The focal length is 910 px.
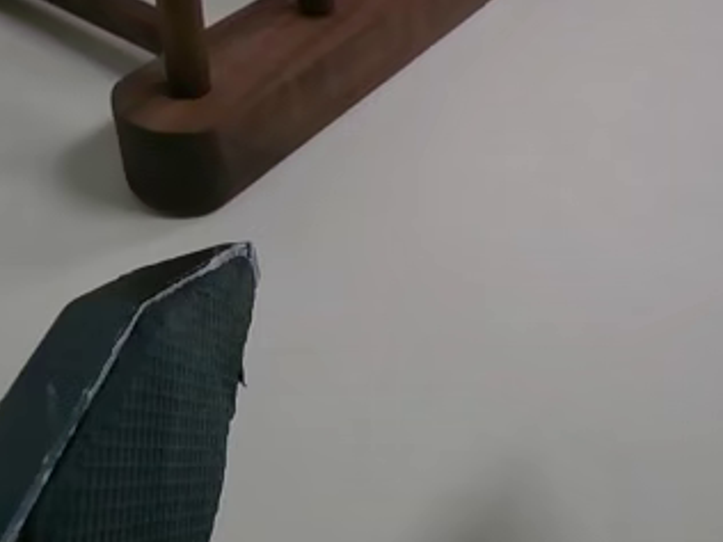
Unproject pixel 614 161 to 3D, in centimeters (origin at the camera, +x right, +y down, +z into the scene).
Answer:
(5.0, -2.2, 17.5)

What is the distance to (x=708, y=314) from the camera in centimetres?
14.8

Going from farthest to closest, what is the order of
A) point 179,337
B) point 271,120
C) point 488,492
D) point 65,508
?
1. point 271,120
2. point 488,492
3. point 179,337
4. point 65,508

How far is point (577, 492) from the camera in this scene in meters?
0.125

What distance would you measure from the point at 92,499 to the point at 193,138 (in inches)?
3.49

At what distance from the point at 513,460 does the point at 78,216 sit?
0.273 ft

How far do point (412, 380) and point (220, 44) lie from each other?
0.233ft

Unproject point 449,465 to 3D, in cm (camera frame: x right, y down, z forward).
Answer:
(1.2, 2.7, 12.7)

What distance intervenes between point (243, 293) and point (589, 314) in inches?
2.63

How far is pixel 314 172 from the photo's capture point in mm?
168

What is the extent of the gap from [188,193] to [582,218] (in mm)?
70

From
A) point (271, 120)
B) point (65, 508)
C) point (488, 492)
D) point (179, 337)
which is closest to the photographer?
point (65, 508)

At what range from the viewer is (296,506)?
0.122 metres

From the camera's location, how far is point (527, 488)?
125 mm

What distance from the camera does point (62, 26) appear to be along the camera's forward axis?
19.5cm

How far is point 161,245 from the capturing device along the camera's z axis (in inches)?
6.09

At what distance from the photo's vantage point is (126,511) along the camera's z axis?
0.238ft

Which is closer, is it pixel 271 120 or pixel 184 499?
pixel 184 499

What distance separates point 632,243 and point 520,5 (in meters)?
0.081

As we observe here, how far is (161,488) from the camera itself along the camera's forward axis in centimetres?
7.9

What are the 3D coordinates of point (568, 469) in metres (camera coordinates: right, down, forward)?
(0.029, 0.028, 0.127)

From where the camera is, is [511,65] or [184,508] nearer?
[184,508]

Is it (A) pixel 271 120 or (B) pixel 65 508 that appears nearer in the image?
(B) pixel 65 508
